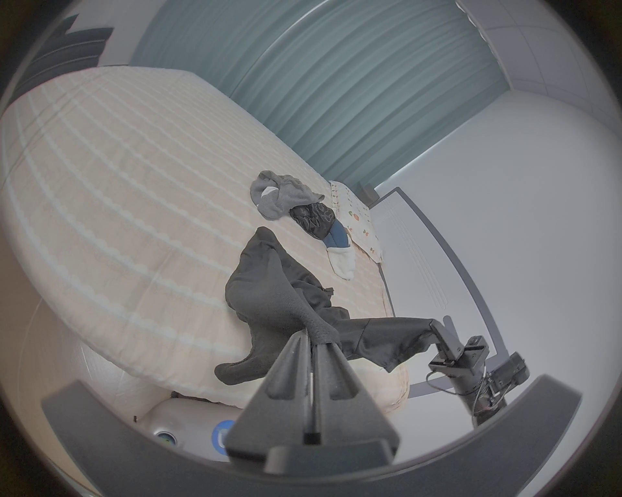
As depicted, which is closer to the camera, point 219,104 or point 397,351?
point 397,351

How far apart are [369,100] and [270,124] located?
930 millimetres

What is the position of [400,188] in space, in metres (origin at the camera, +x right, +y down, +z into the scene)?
(0.806, -0.527, 1.339)

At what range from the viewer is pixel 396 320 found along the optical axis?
0.230 m

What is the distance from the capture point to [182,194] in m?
0.324

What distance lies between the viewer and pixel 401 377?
1.783 ft

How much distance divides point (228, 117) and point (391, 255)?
1.283 metres

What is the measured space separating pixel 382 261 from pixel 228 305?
1.003 m

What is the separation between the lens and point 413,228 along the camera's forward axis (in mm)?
1010

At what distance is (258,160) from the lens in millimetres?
682

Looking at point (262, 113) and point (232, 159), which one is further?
point (262, 113)

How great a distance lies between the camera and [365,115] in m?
1.234

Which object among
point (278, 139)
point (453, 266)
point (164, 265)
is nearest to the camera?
point (164, 265)

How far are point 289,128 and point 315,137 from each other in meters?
0.258

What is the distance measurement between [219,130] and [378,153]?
1474 mm

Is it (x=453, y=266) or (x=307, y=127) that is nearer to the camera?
(x=453, y=266)

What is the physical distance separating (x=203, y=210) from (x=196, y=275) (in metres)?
0.164

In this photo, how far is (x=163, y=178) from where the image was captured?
29.7 cm

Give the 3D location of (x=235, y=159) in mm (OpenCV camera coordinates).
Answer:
(-281, -333, 553)

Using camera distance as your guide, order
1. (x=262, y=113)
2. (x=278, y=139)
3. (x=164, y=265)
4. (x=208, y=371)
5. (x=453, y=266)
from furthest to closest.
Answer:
(x=262, y=113)
(x=278, y=139)
(x=453, y=266)
(x=164, y=265)
(x=208, y=371)

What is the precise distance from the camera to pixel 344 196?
1134 millimetres

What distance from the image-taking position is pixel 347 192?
1.233m

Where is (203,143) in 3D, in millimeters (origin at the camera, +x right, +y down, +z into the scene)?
(-369, -361, 464)
